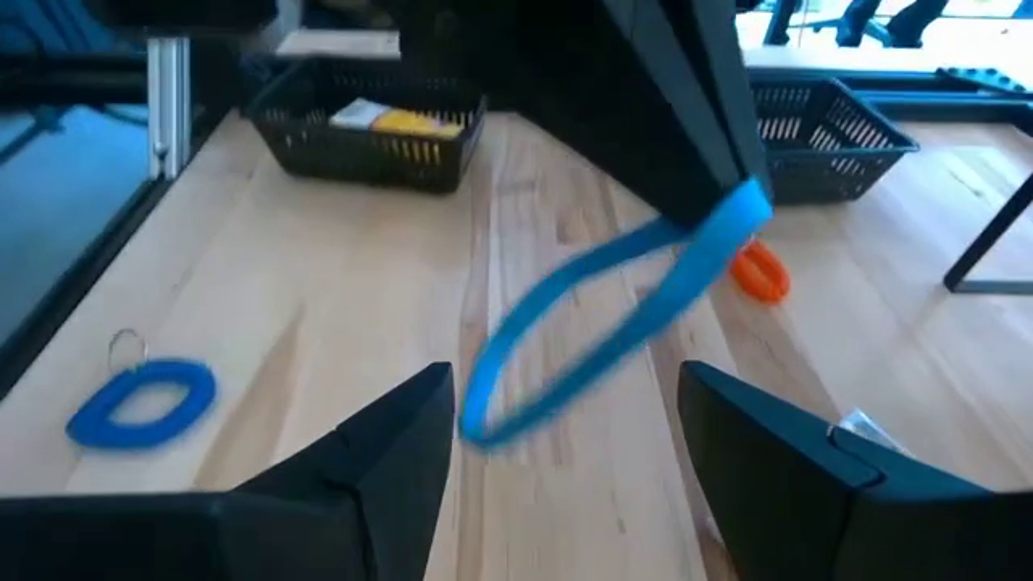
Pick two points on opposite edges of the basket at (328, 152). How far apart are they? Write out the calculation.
Actual span ≈ 15.6 cm
Edge pixels: (248, 106), (479, 135)
Apparent span = √((479 - 248)² + (135 - 106)²) = 233 px
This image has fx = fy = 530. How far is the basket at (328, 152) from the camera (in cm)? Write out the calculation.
Distance from the camera = focal length × actual span / apparent span = 530 × 15.6 / 233 = 35.5 cm
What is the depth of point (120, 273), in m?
0.307
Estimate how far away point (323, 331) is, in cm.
28.4
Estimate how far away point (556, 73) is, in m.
0.101
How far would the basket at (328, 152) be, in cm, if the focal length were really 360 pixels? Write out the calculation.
Distance from the camera = focal length × actual span / apparent span = 360 × 15.6 / 233 = 24.1 cm
